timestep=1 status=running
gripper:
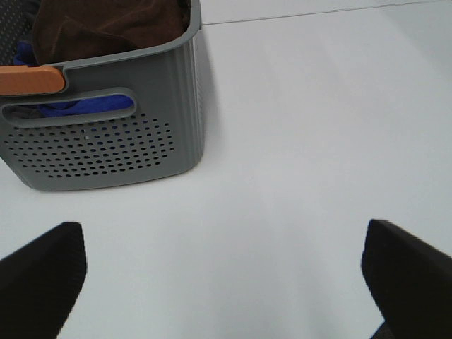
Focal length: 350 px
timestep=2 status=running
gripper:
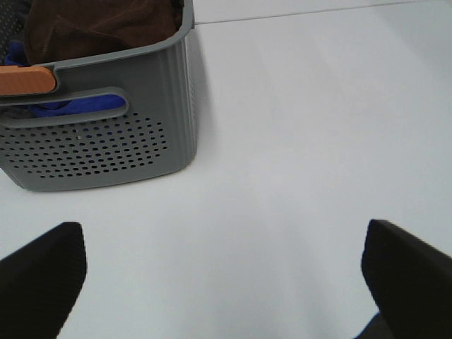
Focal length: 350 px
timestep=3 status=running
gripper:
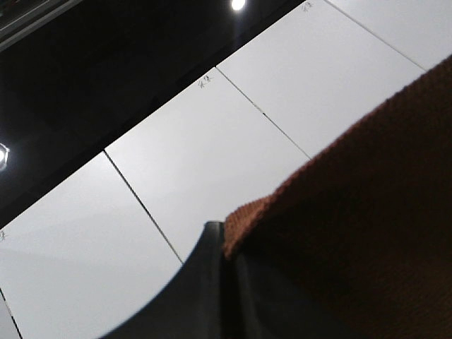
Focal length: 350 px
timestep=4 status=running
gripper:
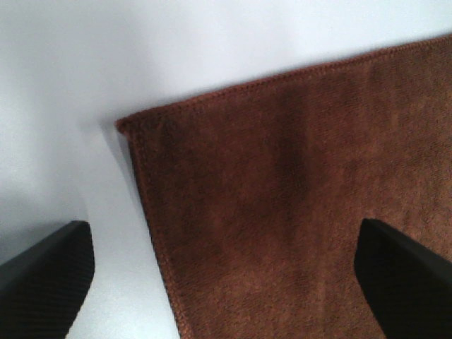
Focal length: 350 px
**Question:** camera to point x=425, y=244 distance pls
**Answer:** 192 millimeters.

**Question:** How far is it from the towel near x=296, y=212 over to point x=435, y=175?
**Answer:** 88 millimeters.

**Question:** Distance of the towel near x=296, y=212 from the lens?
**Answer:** 159 millimeters.

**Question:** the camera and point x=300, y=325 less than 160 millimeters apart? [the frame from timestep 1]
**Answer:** No.

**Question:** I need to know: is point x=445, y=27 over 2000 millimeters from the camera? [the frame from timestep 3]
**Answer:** No.

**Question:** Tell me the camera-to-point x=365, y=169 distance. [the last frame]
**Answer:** 172 millimeters.

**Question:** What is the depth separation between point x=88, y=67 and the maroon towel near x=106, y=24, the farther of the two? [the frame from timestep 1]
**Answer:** 209 millimeters.

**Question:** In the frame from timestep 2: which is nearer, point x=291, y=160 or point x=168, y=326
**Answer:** Point x=168, y=326.

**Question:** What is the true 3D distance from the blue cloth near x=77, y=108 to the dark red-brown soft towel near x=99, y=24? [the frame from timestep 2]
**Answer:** 217 millimeters.

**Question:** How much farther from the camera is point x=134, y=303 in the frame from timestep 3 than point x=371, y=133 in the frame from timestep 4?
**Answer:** 506 millimeters.

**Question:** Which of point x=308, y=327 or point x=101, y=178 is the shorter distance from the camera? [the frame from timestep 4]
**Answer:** Point x=101, y=178.

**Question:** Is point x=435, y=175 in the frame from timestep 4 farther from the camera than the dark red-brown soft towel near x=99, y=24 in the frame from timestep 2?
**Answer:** No.

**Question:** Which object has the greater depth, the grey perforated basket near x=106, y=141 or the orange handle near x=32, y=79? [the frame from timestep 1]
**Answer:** The grey perforated basket.

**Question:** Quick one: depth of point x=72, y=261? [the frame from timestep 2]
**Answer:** 110 millimeters.

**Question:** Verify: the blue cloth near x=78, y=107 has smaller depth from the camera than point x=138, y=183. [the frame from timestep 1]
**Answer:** Yes.

